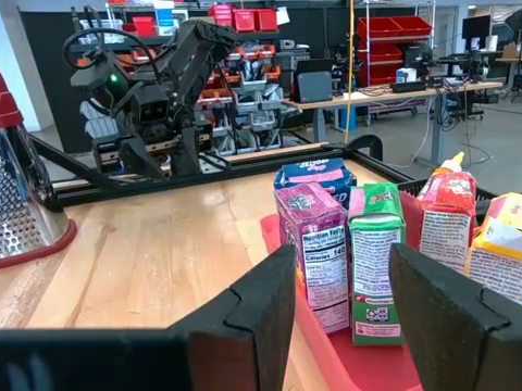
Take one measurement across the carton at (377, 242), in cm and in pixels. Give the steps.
True span ≈ 12.8 cm
Endpoints: (377, 184), (377, 344)
Span in pixels = 344 - 184 = 160 px
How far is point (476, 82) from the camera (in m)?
2.456
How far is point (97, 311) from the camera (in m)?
0.346
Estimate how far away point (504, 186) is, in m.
2.525
